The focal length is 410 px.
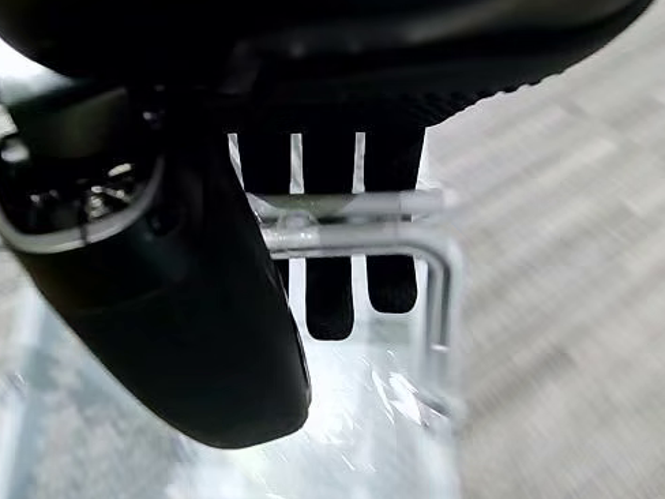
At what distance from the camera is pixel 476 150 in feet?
2.847

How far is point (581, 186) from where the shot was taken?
2.617 feet

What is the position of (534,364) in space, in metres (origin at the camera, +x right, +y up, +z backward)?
(0.291, -0.167, -0.620)

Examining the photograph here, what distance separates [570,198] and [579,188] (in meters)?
0.031

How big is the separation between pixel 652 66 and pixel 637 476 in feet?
2.834

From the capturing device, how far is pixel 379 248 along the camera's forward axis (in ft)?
0.357

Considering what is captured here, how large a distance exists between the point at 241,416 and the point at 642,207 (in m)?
0.875

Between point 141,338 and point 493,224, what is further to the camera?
point 493,224

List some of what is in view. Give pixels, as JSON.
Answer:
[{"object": "clear bar", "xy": [326, 206]}]

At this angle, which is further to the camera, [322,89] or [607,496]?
[607,496]

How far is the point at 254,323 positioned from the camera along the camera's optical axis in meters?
0.075

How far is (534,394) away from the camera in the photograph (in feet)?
1.958

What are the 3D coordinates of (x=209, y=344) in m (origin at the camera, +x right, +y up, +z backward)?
(-0.022, -0.017, -0.070)

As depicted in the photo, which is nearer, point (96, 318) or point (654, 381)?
point (96, 318)

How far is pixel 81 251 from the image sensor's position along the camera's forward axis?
5.1 centimetres

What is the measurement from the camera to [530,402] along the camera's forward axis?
0.592 meters

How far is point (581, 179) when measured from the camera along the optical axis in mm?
806

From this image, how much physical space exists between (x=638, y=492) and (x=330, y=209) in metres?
0.645
